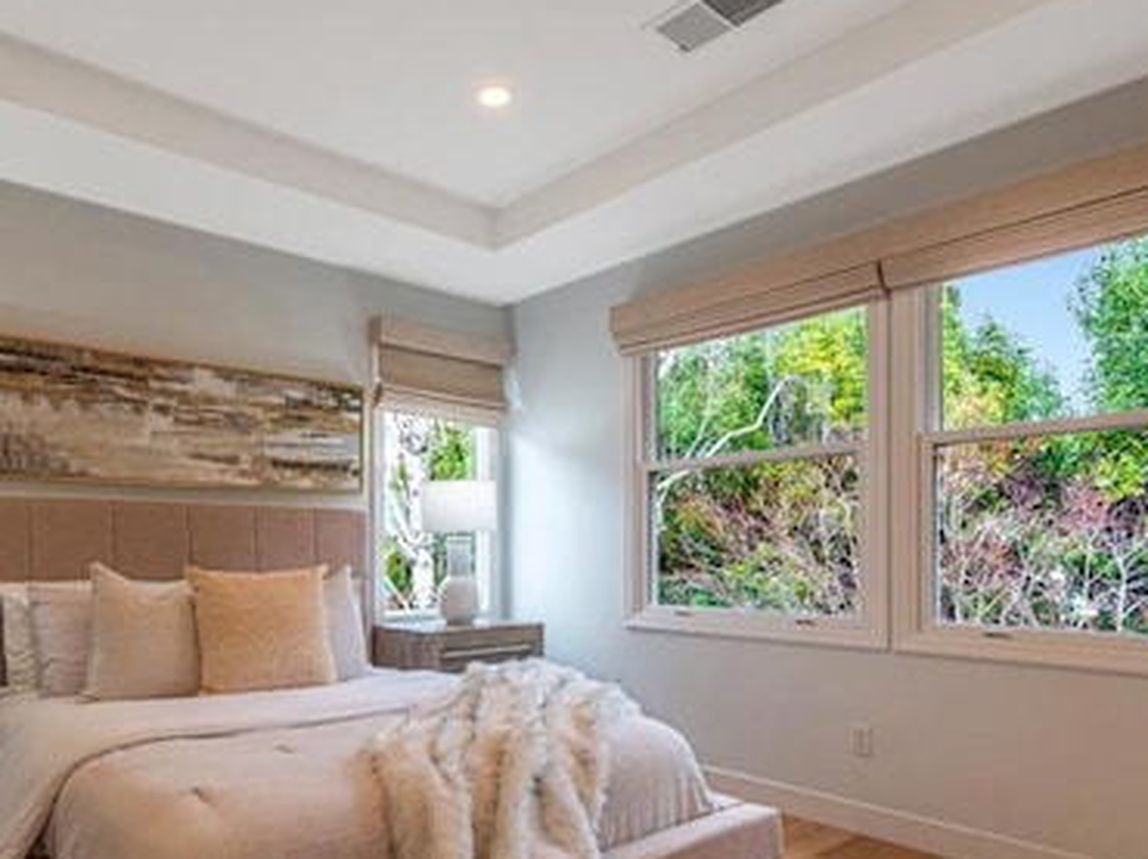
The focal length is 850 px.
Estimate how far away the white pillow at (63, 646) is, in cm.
284.6
